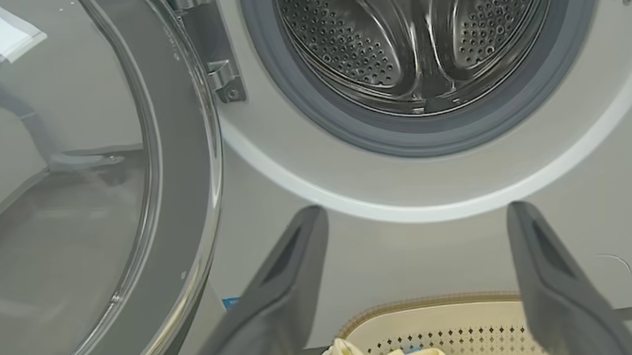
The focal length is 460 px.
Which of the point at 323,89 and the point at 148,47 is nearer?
the point at 148,47

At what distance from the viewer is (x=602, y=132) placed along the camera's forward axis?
432 mm

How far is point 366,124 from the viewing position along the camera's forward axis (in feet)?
1.574

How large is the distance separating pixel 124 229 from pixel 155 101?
0.092m

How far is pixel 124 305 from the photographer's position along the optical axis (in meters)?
0.335

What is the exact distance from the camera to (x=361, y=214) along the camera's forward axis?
0.510 meters

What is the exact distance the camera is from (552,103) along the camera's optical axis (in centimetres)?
43.9

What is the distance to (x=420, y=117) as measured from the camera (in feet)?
1.579

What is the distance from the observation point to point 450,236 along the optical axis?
1.678 feet

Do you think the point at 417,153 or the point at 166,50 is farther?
the point at 417,153

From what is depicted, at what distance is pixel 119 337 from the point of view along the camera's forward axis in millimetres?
318

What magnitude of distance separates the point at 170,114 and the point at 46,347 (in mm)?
160

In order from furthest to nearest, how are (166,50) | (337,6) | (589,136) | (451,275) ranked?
(337,6)
(451,275)
(589,136)
(166,50)

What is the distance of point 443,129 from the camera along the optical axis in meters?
0.467

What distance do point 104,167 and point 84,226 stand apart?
4.1 cm

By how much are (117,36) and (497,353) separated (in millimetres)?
489

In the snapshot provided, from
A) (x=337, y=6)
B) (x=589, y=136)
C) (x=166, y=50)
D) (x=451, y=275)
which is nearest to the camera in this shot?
(x=166, y=50)

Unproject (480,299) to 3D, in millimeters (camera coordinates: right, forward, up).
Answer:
(181, 495, -137)

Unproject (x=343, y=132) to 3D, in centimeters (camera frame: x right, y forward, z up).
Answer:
(2.9, 48.5, 4.6)

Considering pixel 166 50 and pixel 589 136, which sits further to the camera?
pixel 589 136

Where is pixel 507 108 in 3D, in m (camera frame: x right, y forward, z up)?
(0.193, 0.444, 0.070)

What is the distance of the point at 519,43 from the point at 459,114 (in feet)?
0.314

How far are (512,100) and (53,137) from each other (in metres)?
0.379
